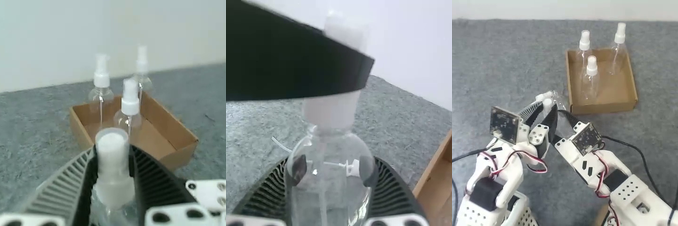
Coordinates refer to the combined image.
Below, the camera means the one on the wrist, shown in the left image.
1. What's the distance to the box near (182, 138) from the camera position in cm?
34.1
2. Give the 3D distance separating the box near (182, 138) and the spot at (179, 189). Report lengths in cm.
26.6
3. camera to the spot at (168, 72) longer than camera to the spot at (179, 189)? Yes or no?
Yes
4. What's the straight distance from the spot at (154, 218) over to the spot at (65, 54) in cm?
43.6
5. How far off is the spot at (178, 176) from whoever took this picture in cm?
31.8
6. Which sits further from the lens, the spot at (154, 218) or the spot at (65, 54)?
spot at (65, 54)
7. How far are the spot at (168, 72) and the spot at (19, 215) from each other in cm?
55.7
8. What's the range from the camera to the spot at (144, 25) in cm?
49.3
